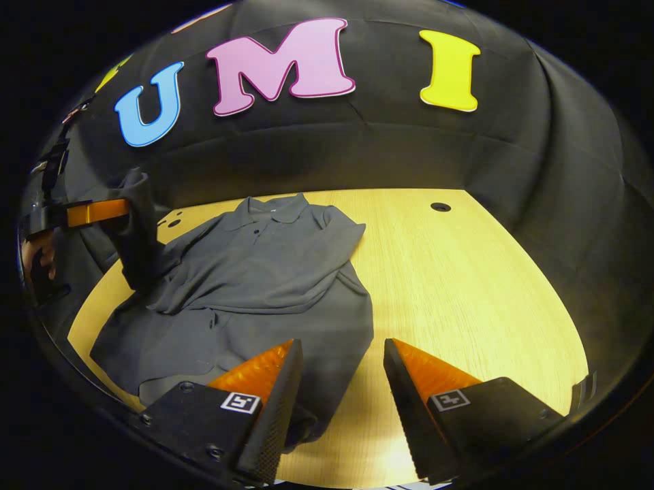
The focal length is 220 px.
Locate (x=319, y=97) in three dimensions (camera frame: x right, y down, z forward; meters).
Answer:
(-0.024, -0.396, 0.407)

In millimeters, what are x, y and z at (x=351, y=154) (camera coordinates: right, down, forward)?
(65, -280, 548)

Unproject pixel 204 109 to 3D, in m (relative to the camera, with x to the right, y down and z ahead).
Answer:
(-0.333, -0.412, 0.408)

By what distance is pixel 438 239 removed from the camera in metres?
0.40

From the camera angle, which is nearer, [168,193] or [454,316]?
[454,316]

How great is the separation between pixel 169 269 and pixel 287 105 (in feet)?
1.70

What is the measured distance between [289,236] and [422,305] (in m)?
0.31

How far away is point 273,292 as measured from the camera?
30.0 centimetres

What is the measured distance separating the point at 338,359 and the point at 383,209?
41.8 centimetres

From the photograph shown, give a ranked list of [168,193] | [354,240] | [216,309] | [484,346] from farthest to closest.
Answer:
[168,193], [354,240], [216,309], [484,346]

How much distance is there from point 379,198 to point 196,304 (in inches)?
20.88

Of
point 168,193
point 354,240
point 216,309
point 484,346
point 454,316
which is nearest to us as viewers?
point 484,346

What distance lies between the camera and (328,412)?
6.49 inches

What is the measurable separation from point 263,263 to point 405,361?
0.989 feet

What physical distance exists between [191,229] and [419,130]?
730mm

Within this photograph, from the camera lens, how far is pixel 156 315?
0.30 metres

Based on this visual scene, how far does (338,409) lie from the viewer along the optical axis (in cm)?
17.0

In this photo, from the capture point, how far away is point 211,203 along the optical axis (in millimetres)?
716

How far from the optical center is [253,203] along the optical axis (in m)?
0.61

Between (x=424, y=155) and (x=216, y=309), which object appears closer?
(x=216, y=309)

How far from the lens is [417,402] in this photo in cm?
6.4

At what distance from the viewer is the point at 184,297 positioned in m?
0.31

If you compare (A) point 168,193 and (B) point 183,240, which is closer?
(B) point 183,240
